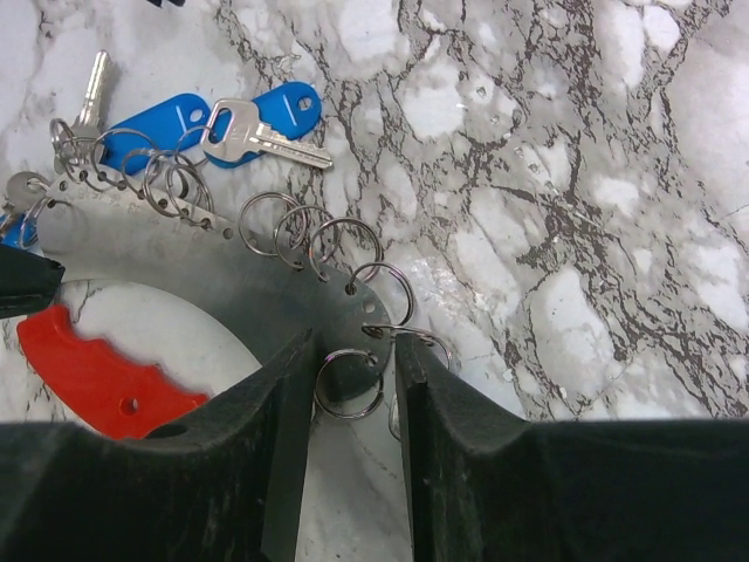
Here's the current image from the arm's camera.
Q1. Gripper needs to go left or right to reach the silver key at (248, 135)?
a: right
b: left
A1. b

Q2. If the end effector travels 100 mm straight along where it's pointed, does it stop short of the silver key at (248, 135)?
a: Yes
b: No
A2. b

